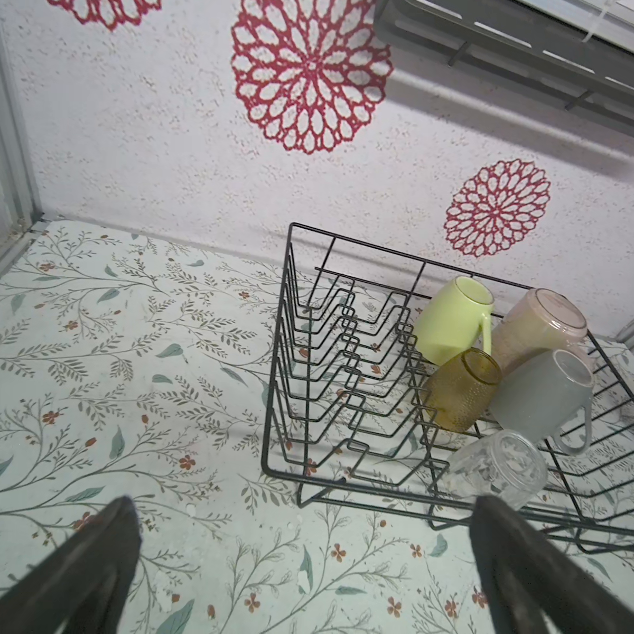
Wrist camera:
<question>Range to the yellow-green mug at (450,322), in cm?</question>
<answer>47.5</answer>
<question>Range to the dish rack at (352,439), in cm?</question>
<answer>41.8</answer>
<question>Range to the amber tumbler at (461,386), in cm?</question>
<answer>41.2</answer>
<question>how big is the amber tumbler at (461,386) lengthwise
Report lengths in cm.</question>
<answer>9.4</answer>
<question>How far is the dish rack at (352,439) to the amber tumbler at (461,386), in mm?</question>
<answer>140</answer>
